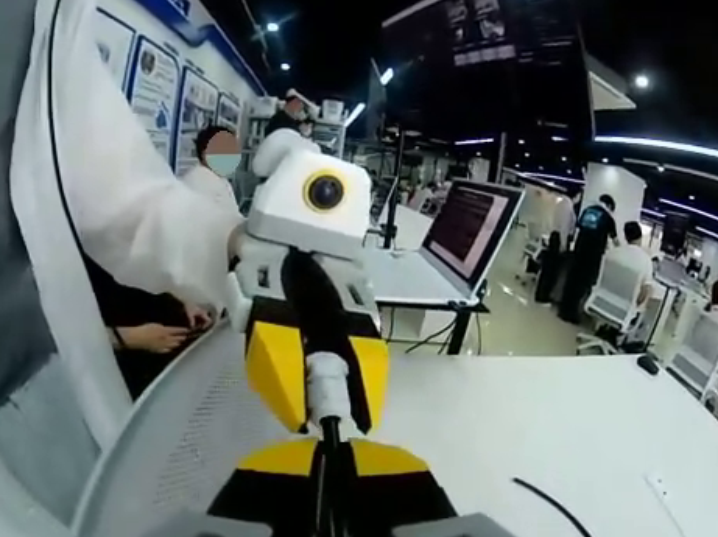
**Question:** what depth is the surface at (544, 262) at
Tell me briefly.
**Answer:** Somewhere near 361.0 centimetres.

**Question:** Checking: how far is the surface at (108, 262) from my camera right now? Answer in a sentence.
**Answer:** I'd estimate 27.2 centimetres.

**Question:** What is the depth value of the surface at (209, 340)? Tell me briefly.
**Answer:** Around 23.3 centimetres.

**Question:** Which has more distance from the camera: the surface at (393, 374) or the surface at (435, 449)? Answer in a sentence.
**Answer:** The surface at (393, 374) is farther.

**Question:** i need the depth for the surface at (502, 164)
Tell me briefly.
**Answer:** 70.4 centimetres or so.

